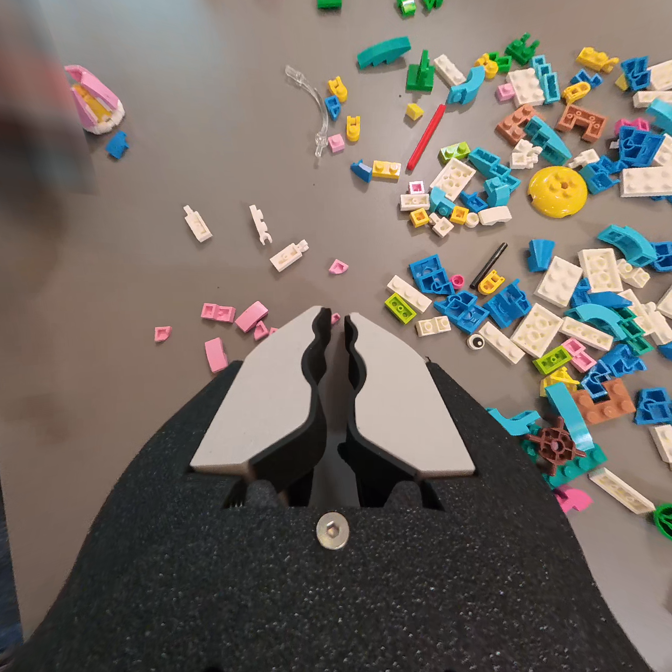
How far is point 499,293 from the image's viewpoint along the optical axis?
0.147 m

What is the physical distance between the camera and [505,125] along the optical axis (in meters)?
0.166

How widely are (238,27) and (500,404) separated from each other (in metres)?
0.288

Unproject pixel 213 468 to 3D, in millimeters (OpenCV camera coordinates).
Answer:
(-27, 30, 63)

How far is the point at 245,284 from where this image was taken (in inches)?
6.15

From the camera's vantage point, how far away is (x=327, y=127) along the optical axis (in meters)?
0.175

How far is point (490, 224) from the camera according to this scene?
157mm

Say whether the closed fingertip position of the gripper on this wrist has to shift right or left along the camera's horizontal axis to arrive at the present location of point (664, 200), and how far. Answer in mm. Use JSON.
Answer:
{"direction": "right", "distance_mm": 186}

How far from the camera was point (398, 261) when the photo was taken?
0.515 feet

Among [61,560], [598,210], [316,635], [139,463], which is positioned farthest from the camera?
[598,210]

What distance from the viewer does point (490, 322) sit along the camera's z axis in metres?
0.149

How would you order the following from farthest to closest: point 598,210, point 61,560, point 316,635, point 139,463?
point 598,210, point 61,560, point 139,463, point 316,635

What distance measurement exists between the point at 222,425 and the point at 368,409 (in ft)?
0.126

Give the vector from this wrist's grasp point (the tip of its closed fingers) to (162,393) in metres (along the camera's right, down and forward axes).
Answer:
(-0.090, 0.040, 0.003)

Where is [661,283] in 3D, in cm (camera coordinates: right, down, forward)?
(17.4, -2.8, 15.1)

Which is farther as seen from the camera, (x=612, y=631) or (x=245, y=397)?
(x=245, y=397)

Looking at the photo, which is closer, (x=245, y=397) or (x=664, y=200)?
(x=245, y=397)

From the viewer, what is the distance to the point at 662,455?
133mm

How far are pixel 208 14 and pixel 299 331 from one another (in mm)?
245

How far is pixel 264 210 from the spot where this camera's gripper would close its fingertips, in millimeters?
79

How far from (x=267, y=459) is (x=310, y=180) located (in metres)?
0.159

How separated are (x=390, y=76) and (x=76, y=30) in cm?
21.7

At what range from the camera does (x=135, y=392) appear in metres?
0.146

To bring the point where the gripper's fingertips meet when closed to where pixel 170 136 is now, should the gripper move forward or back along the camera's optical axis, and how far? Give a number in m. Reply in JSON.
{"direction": "forward", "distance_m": 0.032}

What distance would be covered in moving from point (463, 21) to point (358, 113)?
0.328 feet

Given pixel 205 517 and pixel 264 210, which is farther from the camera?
pixel 264 210

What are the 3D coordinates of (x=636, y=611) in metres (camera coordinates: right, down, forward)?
(0.132, 0.121, 0.124)
